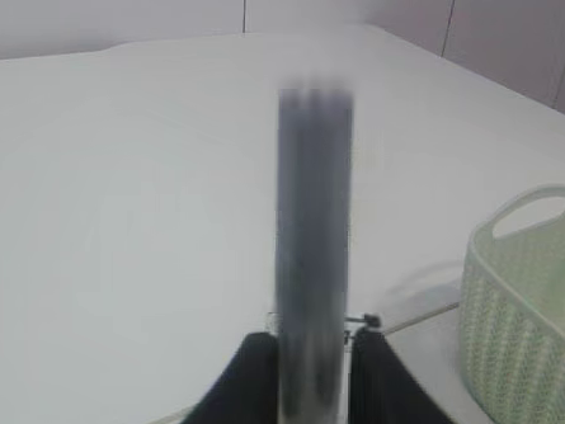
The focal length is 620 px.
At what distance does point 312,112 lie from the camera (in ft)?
0.342

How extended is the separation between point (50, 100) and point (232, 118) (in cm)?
19.2

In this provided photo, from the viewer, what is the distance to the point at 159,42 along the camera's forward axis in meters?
0.855

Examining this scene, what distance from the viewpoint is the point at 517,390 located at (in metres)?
0.310

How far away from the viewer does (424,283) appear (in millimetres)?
446

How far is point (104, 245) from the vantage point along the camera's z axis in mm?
459

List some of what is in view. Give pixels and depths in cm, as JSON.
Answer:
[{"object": "glue stick", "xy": [312, 309], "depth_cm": 11.2}]

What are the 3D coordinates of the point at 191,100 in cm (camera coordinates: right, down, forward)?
(-10.1, -12.3, 69.5)

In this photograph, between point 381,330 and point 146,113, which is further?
point 146,113

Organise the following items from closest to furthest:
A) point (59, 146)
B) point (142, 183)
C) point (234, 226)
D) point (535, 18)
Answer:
point (234, 226), point (142, 183), point (59, 146), point (535, 18)

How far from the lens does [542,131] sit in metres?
0.690

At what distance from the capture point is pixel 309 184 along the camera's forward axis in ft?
0.351

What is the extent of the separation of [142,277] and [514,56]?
101.7cm

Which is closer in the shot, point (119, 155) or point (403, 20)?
point (119, 155)

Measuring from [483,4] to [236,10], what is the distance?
18.88 inches

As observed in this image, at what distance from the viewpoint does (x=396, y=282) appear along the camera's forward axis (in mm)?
445

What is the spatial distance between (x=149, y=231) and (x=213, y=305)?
0.098 m

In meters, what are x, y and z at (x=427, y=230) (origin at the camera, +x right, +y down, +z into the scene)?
(0.118, 0.015, 0.505)
